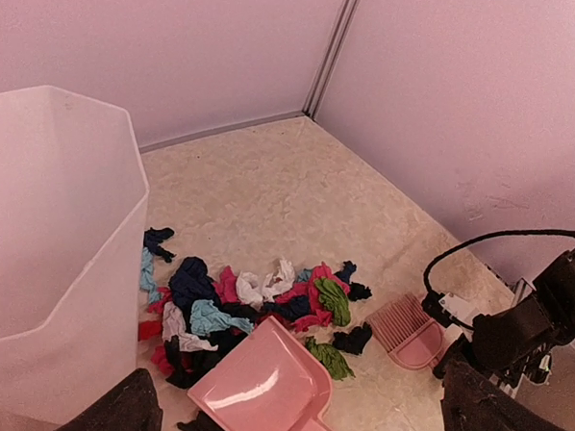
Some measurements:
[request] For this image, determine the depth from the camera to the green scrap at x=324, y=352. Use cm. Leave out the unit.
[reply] 42.3
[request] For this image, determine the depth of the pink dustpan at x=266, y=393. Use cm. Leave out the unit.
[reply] 36.3
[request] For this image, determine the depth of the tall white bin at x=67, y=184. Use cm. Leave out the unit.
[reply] 25.1
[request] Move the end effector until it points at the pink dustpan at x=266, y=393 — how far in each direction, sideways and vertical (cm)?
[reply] left 3.5, then down 25.5
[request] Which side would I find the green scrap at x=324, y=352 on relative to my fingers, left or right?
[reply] right
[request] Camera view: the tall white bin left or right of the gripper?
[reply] left
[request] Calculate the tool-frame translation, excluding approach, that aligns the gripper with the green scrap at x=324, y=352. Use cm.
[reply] right 3.7, then down 25.4
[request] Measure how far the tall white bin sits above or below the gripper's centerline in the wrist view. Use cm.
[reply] up 0.5
